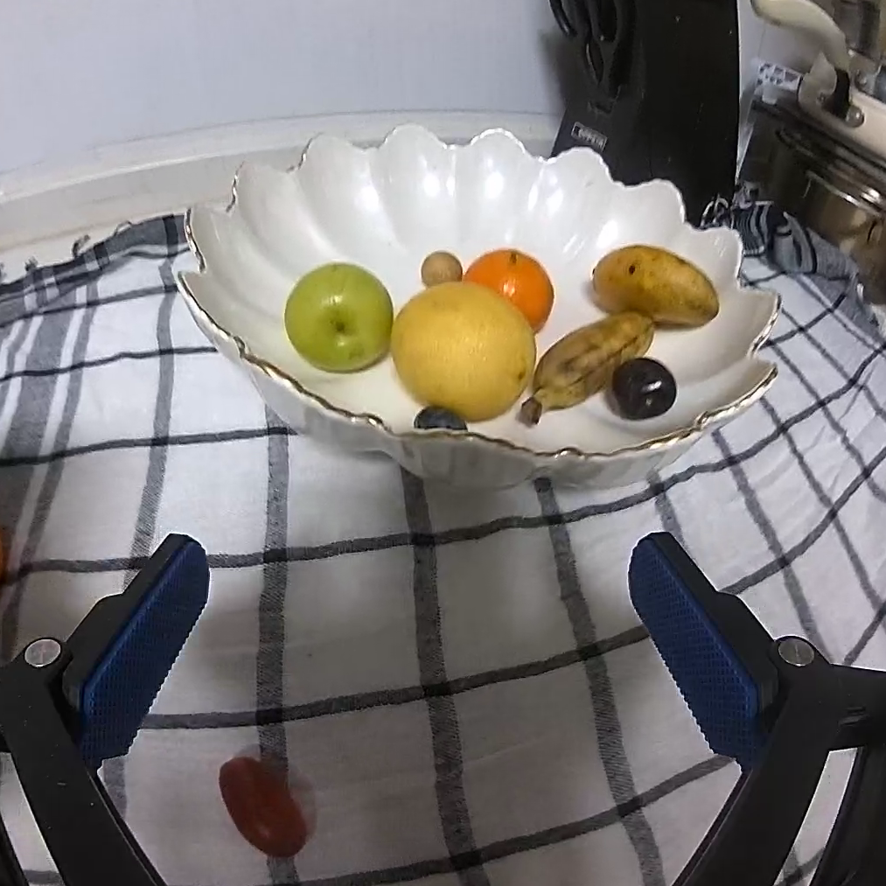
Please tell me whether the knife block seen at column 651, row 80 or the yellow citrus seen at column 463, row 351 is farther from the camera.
The knife block is further.
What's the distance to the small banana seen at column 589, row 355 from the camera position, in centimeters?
About 22.9 centimeters from the camera.
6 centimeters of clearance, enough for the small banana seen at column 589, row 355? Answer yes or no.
yes
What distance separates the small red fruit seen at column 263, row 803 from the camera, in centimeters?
Looks like 11.1 centimeters.
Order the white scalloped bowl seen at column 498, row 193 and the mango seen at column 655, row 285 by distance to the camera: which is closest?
The mango is closer.
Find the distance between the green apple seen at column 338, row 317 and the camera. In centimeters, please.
22.4 centimeters from the camera.
